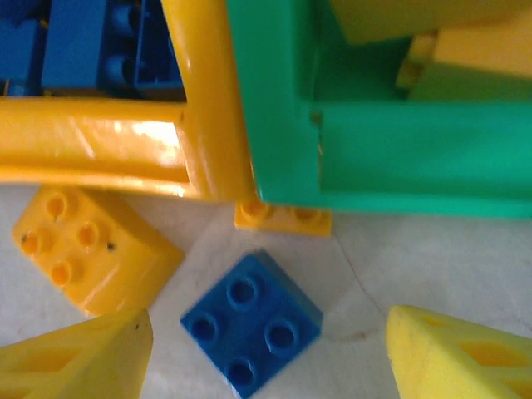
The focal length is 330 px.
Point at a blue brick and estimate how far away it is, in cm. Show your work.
Location: (249, 324)
Endpoints: (217, 282), (288, 363)
Apparent size = sqrt((288 - 217)**2 + (363 - 282)**2) = 108 px
Real size ~ 3.0 cm
Distance = focal length * real size / apparent size = 330 * 3.0 / 108 = 9.2 cm
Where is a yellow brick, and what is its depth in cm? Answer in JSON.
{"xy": [91, 258], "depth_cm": 10.9}
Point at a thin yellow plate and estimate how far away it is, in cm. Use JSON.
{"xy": [283, 217], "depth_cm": 10.3}
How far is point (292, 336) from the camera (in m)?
0.091
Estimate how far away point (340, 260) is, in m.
0.110
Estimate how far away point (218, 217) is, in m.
0.120
